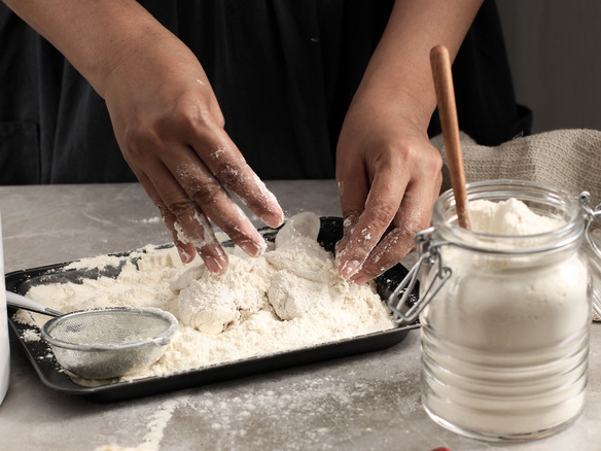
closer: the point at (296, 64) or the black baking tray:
the black baking tray
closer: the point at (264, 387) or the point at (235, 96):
the point at (264, 387)
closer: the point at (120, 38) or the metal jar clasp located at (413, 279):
the metal jar clasp located at (413, 279)
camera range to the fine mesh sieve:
1001 millimeters
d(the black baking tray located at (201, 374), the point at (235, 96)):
535 millimeters
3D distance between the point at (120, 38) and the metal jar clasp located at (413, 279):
379 millimeters
